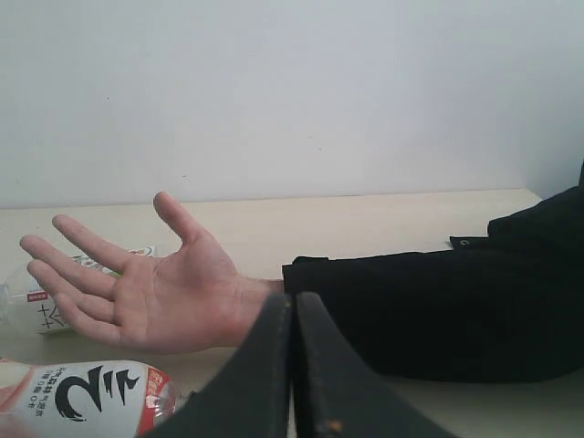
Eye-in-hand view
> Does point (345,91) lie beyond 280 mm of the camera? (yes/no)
Yes.
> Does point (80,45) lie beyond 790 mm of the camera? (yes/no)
No.
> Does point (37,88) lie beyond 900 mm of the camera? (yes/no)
No.
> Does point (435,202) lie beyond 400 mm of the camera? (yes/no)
Yes.
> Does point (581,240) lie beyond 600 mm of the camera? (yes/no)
No.
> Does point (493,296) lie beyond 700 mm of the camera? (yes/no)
No.
